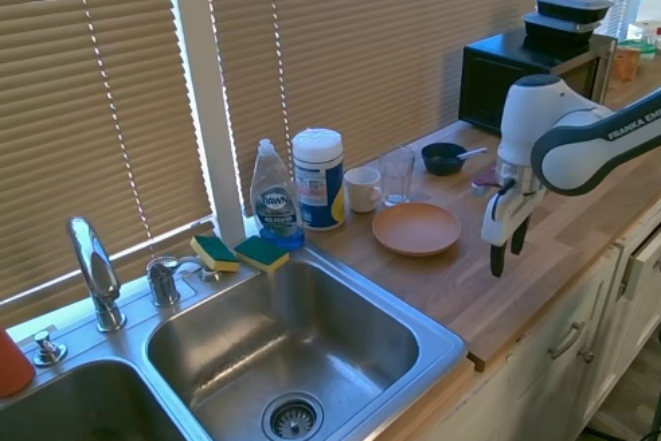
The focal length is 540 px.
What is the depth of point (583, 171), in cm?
71.5
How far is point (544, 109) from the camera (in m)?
0.803
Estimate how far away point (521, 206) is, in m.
0.905
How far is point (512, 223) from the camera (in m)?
0.890
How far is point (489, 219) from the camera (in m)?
0.860
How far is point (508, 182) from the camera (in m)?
0.868
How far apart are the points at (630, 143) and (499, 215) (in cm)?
23.0
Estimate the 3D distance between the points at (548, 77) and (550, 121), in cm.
6.8
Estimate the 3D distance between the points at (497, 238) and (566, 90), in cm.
24.8
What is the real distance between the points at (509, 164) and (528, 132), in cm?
6.4
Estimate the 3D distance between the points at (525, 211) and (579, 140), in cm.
24.6
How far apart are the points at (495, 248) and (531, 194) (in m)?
0.111
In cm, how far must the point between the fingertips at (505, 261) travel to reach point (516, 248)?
4.2
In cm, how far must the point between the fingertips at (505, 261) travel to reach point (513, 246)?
4.2
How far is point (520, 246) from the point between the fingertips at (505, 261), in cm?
4.4
